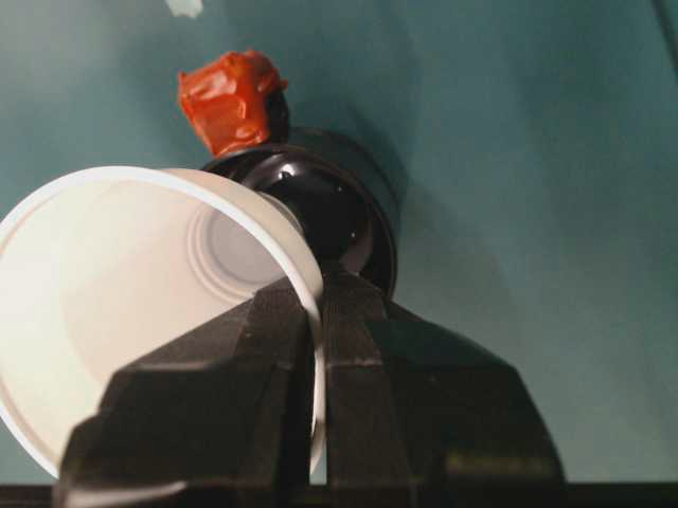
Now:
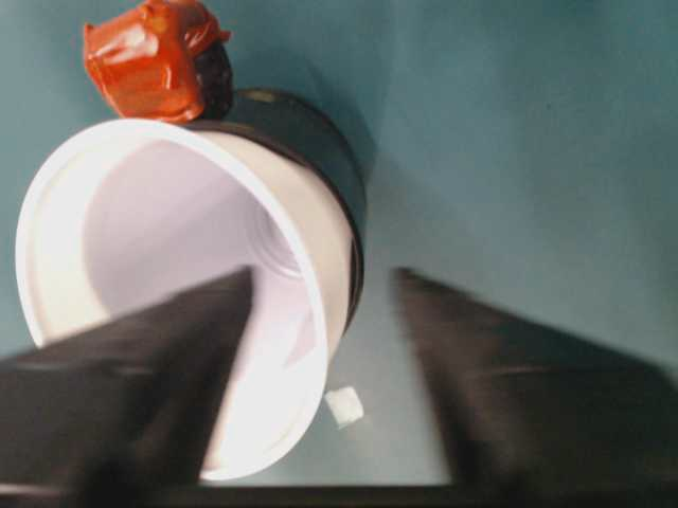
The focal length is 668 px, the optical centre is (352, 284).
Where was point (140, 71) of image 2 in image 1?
[222, 106]
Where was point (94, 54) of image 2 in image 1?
[188, 93]
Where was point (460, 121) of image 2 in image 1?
[479, 153]
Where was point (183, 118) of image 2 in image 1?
[254, 141]
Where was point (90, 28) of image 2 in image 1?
[184, 75]
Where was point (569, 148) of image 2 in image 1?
[575, 175]
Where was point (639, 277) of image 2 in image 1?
[644, 289]
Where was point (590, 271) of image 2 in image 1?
[600, 284]
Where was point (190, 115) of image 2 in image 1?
[259, 140]
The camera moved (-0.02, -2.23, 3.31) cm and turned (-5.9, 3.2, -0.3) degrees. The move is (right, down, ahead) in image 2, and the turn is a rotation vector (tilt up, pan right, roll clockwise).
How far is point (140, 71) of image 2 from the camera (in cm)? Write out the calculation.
Same point in image 1: (222, 106)
Lens distortion: small
With the camera's turn undone = (222, 106) rotated by (5.9, -3.2, 0.3) degrees = (179, 26)
Shift in y = 26 − 71 = -45 px
Pixels from centre = 26 − 284 = -258 px
Depth = (focal length × move down − pixels from centre × move ahead) / shift = (668 × (-2.23) − (-258) × 3.31) / (-45) = (-1489.64 − (-853.98)) / (-45) = -635.66 / (-45) = 14.1 cm
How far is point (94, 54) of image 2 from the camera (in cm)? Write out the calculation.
Same point in image 1: (188, 93)
Lens distortion: small
With the camera's turn undone = (188, 93) rotated by (5.9, -3.2, 0.3) degrees = (142, 11)
Shift in x = 142 − 94 = 48 px
Pixels from centre = 142 − 352 = -210 px
Depth = (focal length × move right − pixels from centre × move ahead) / shift = (668 × (-0.02) − (-210) × 3.31) / 48 = (-13.36 − (-695.1)) / 48 = 681.74 / 48 = 14.2 cm
